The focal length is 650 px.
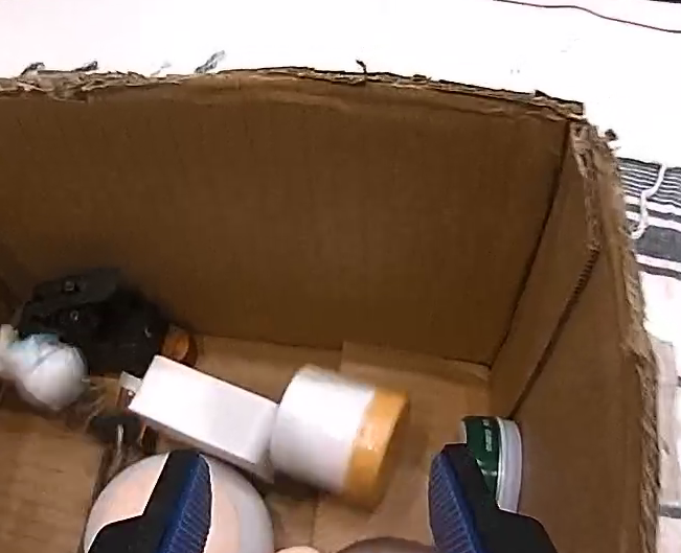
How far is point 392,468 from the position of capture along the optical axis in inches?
9.36

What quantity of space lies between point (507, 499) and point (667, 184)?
22.2 centimetres

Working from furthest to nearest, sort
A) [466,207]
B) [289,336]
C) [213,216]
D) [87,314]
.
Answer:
1. [289,336]
2. [87,314]
3. [213,216]
4. [466,207]

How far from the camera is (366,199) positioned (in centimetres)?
18.8

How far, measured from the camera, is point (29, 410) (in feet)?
0.848

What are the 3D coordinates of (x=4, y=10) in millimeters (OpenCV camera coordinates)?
(-282, -229, 461)

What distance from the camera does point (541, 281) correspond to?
189mm

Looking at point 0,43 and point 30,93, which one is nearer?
point 30,93

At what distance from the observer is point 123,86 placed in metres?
0.162

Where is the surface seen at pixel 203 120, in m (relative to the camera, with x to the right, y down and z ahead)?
(-0.037, -0.043, 0.170)

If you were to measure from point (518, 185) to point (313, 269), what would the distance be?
0.266 feet

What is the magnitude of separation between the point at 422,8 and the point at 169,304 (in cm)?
28.0

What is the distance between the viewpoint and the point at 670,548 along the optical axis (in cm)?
22.2

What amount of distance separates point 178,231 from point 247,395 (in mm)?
61

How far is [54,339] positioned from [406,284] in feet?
0.459

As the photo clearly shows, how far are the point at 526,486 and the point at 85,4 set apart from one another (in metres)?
0.464

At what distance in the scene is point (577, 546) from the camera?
4.77 inches

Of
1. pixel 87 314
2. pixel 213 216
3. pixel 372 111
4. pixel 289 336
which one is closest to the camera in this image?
pixel 372 111

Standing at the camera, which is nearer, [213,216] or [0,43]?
[213,216]

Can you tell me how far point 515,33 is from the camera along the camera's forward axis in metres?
0.396

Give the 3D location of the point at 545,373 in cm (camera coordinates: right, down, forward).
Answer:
(6.0, 2.8, 18.1)

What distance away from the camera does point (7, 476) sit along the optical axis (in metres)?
0.241

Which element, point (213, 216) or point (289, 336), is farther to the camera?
point (289, 336)
